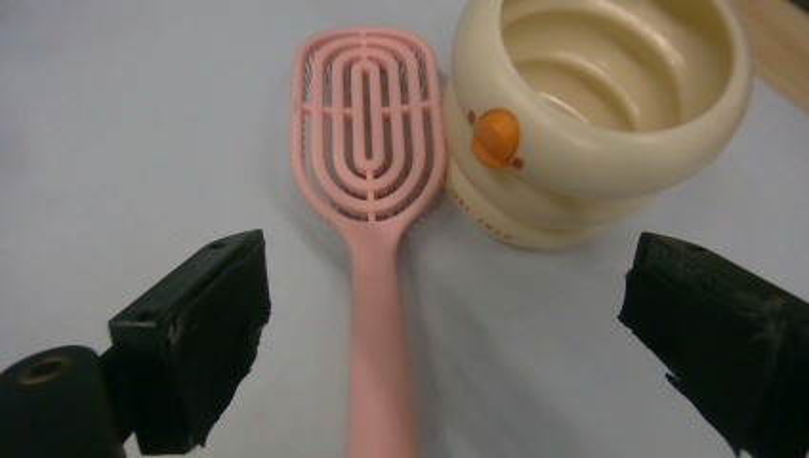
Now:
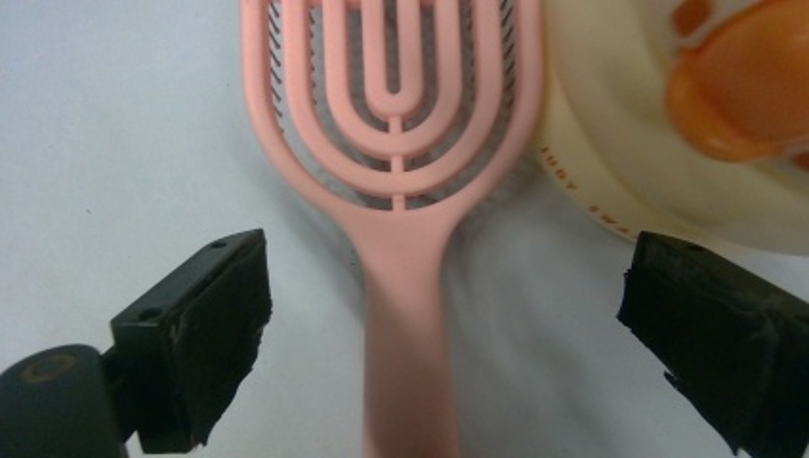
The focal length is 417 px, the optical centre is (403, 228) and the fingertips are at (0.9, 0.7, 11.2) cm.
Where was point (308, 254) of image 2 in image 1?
[314, 260]
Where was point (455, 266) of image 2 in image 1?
[406, 266]
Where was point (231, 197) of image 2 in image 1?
[267, 225]
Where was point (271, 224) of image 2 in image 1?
[291, 240]
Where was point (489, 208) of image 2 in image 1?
[426, 230]
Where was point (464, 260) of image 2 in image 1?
[411, 264]
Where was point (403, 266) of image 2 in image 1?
[374, 254]
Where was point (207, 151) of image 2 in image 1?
[253, 197]
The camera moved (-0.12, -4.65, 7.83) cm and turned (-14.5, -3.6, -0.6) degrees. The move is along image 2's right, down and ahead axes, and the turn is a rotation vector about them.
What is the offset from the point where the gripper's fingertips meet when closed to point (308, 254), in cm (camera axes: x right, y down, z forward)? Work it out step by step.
Match in image 1: (314, 260)
Lens distortion: small
With the camera's turn undone = (314, 260) rotated by (14.5, 3.6, 0.6) degrees = (340, 153)
Disparity in y = 153 - 254 = -101 px
Pixels from centre = 153 - 228 = -75 px
Depth = (focal length * move down - pixels from centre * move ahead) / disparity = (417 * (-4.65) - (-75) * 7.83) / (-101) = (-1939.05 - (-587.25)) / (-101) = -1351.8 / (-101) = 13.4 cm
Right of the camera = (x - centre x) * depth / focal length = (308 - 403) * 13.4 / 417 = -3.1 cm
Down from the camera = (y - centre y) * depth / focal length = (254 - 228) * 13.4 / 417 = 0.8 cm
From the fingertips = (right, down, depth) - fingertips = (-3.1, 0.8, 13.4) - (0.9, 0.7, 11.2) = (-4.0, 0.1, 2.2) cm
Would the fingertips close on that exact spot? no
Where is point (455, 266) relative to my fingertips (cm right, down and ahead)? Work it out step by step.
Match in image 1: (406, 266)
Lens distortion: small
With the camera's turn undone = (406, 266) rotated by (14.5, 3.6, 0.6) degrees = (433, 160)
Disparity in y = 160 - 266 = -106 px
Pixels from centre = 160 - 228 = -68 px
Depth = (focal length * move down - pixels from centre * move ahead) / disparity = (417 * (-4.65) - (-68) * 7.83) / (-106) = (-1939.05 - (-532.44)) / (-106) = -1406.61 / (-106) = 13.3 cm
Right of the camera = (x - centre x) * depth / focal length = (455 - 403) * 13.3 / 417 = 1.7 cm
Down from the camera = (y - centre y) * depth / focal length = (266 - 228) * 13.3 / 417 = 1.2 cm
From the fingertips = (right, down, depth) - fingertips = (1.7, 1.2, 13.3) - (0.9, 0.7, 11.2) = (0.8, 0.5, 2.1) cm
Would the fingertips close on that exact spot? no
